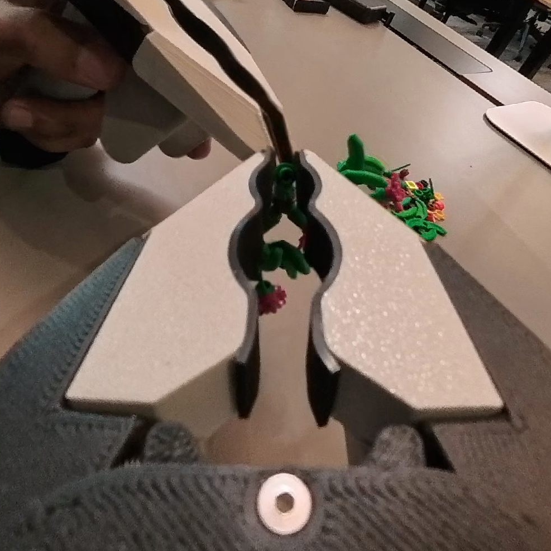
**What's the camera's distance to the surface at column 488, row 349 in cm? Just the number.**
7.4

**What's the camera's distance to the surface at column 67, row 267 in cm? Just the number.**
20.3

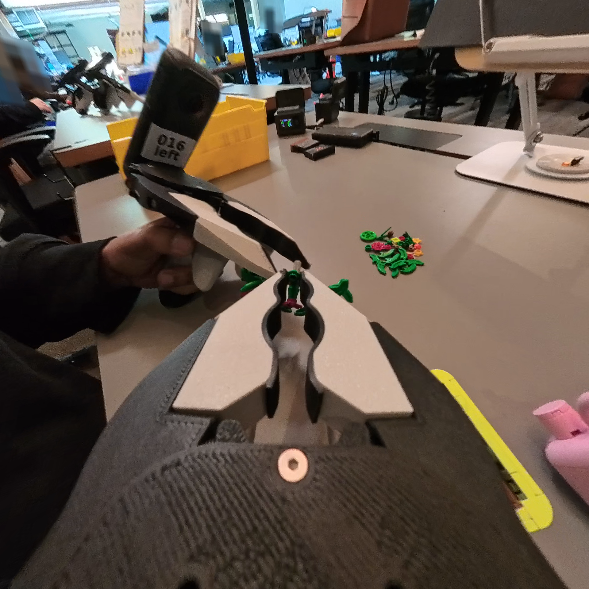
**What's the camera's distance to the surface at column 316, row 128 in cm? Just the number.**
66.0

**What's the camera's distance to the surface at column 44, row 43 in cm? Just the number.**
389.7

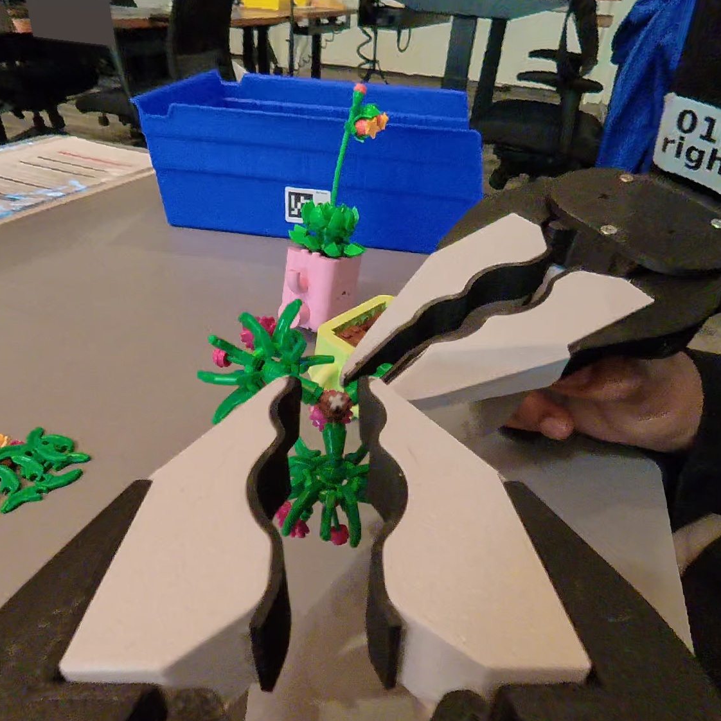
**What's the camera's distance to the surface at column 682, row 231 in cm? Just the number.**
20.0

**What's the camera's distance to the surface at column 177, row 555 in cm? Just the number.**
7.4

